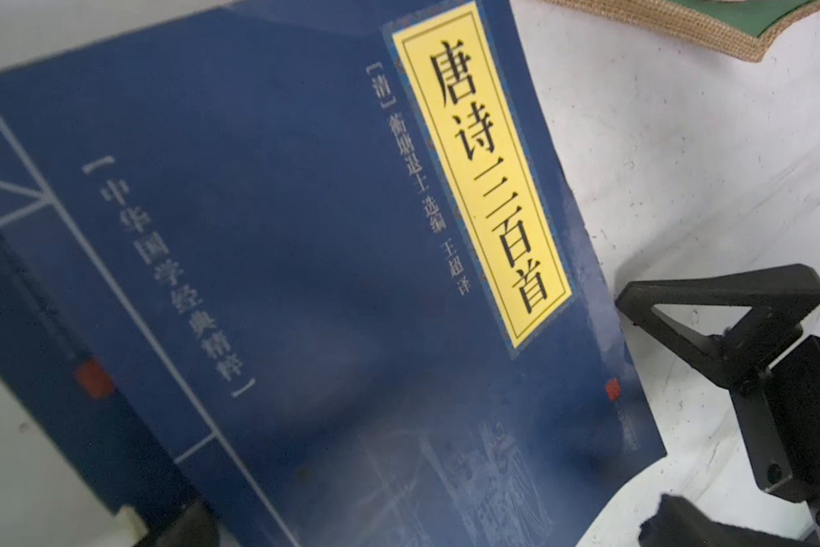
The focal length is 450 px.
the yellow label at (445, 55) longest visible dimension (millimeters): 89
